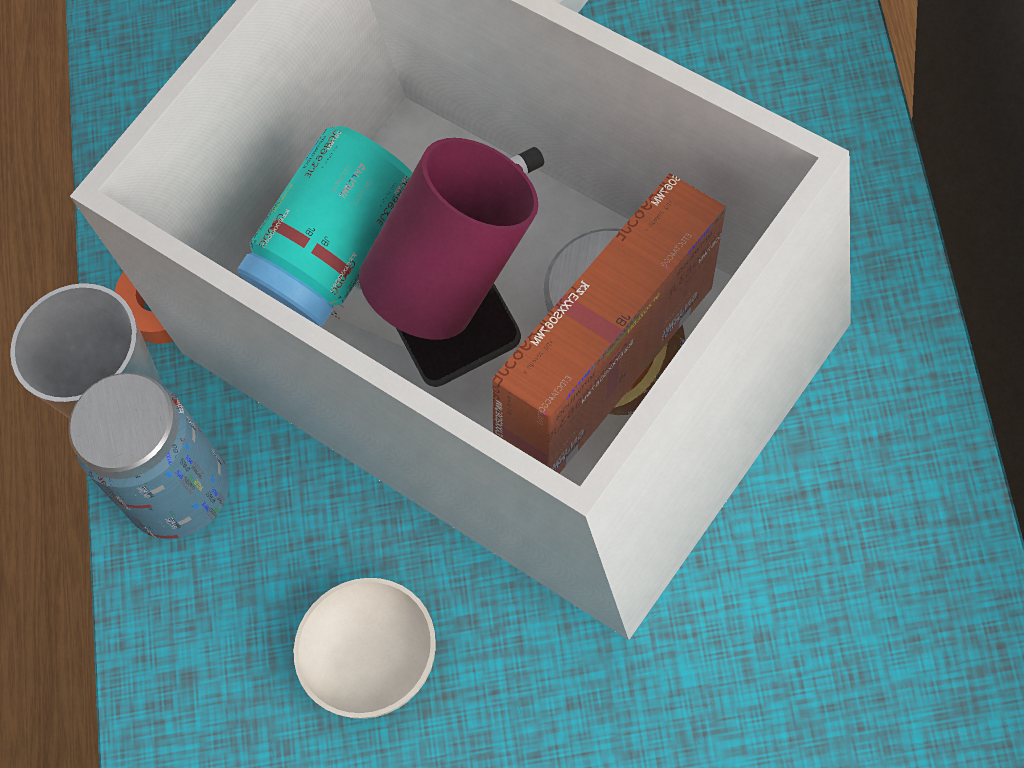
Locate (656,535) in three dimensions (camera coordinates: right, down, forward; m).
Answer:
(0.086, 0.090, 1.178)

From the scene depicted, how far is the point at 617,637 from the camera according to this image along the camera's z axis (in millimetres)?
1247

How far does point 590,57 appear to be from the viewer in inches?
46.91

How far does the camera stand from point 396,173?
123.0 centimetres

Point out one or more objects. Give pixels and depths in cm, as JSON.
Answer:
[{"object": "box", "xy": [609, 325], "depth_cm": 112.3}]

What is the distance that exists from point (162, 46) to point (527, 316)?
376 mm

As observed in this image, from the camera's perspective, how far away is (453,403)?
133.0 cm

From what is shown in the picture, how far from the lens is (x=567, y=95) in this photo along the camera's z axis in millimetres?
1258

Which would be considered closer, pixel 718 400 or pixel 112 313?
pixel 718 400

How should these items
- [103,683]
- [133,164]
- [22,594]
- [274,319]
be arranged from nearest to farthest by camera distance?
[274,319] → [133,164] → [103,683] → [22,594]

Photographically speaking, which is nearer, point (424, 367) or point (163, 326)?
point (424, 367)

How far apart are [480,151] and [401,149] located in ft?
0.782

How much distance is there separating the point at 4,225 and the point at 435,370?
1.259 metres

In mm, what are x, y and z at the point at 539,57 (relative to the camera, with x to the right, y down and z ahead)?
(17, -204, 1237)

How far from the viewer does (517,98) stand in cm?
131.3

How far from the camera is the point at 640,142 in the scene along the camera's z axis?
1.249 metres

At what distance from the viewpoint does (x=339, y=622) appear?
4.173 feet

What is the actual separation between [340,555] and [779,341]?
32.5 cm
